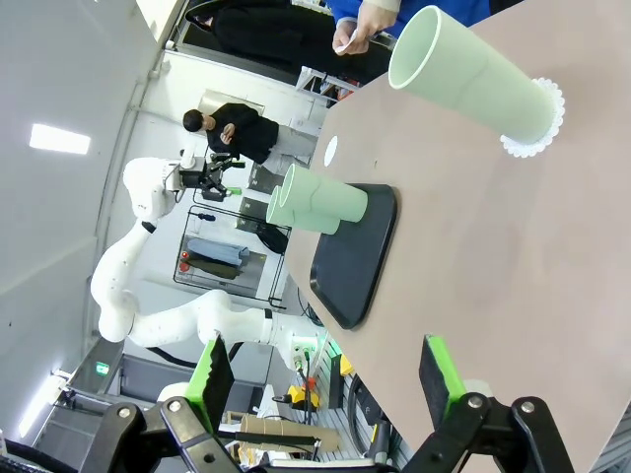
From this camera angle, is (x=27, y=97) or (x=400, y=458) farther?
(x=27, y=97)

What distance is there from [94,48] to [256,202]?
2668 millimetres

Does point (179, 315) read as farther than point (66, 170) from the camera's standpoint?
No

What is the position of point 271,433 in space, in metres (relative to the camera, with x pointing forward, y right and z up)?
(0.782, -0.115, -0.448)

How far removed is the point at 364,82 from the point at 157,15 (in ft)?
8.284

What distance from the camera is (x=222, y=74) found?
3.934 m

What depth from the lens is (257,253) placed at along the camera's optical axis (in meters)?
4.527

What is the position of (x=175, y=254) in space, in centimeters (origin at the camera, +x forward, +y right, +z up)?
(424.7, -180.9, -8.5)

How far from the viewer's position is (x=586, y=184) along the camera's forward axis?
9.73 inches

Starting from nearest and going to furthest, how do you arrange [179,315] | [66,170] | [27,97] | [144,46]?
[179,315], [27,97], [66,170], [144,46]

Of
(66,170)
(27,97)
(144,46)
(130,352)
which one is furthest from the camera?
(130,352)

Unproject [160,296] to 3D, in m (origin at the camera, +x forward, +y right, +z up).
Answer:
(4.234, -2.027, -0.615)

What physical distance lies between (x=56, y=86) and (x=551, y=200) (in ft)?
9.593

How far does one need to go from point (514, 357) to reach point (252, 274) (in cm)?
440.0

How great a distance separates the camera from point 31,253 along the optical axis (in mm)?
2262

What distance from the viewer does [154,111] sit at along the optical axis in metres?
3.784

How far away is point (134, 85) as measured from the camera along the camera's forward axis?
3307mm

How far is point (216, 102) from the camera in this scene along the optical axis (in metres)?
3.966

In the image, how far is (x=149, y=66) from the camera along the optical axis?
348.5cm

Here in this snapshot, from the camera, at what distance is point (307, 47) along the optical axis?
2.163 meters

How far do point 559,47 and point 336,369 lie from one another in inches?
34.98

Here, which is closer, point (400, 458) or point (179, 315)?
point (400, 458)

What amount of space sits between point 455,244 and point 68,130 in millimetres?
3125
